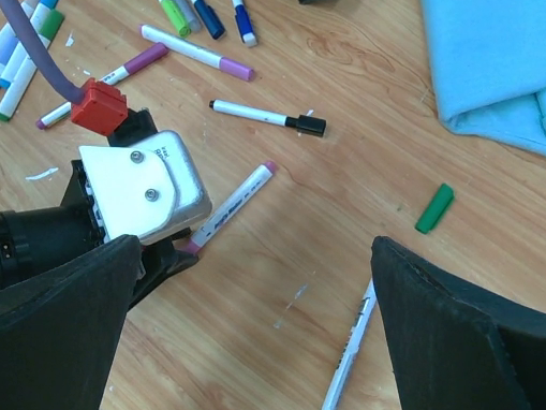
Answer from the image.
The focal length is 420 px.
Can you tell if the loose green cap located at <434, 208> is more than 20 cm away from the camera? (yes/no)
yes
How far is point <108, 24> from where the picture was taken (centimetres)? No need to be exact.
41
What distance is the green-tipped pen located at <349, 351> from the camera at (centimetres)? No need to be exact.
32
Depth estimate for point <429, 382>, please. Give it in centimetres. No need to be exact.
10
